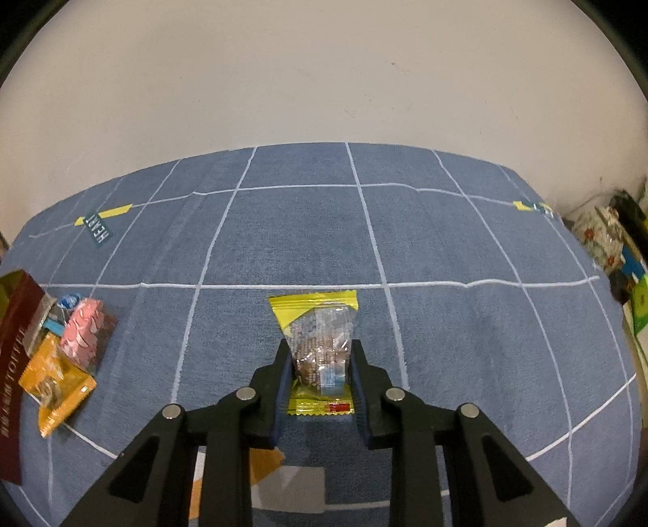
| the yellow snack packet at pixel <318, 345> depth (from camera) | 10.4cm |
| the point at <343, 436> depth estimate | 10.0cm |
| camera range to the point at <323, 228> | 19.1cm |
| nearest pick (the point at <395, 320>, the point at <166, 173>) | The point at <395, 320> |
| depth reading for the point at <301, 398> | 10.3cm |
